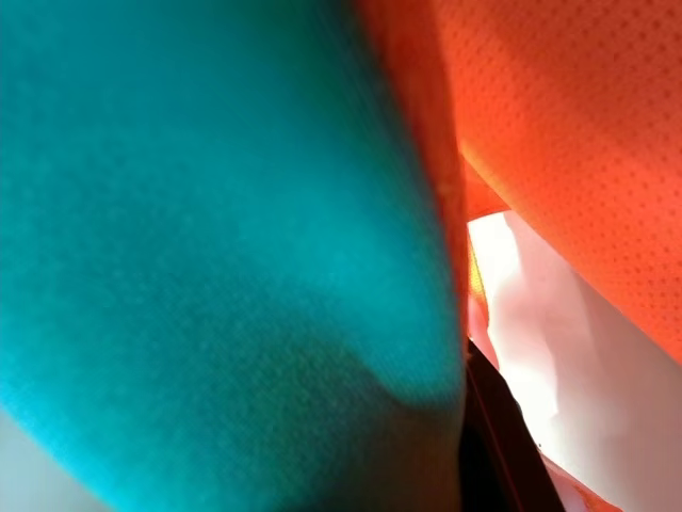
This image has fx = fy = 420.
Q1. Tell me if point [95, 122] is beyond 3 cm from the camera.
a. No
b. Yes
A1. b

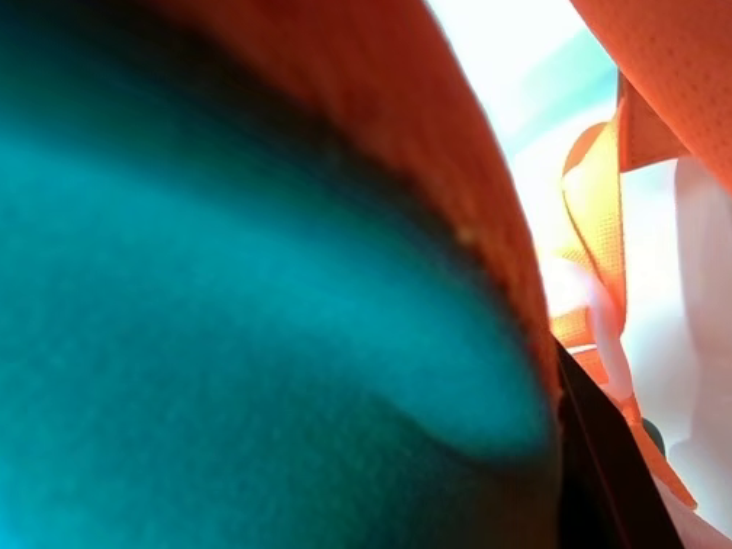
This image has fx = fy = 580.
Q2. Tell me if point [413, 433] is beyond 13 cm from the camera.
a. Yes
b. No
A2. b

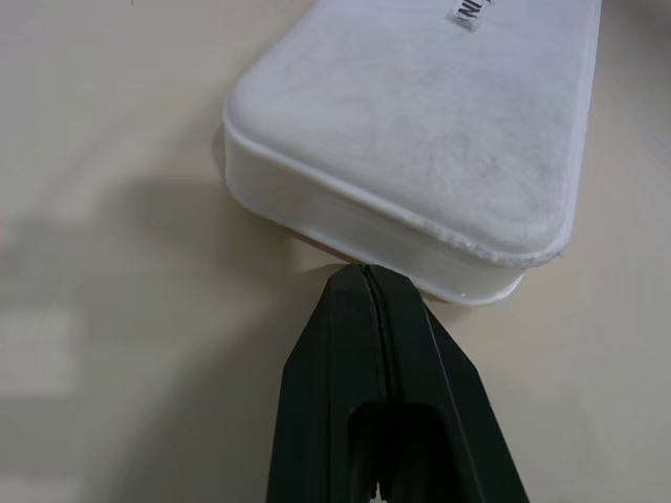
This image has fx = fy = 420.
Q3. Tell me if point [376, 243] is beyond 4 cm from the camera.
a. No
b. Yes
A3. b

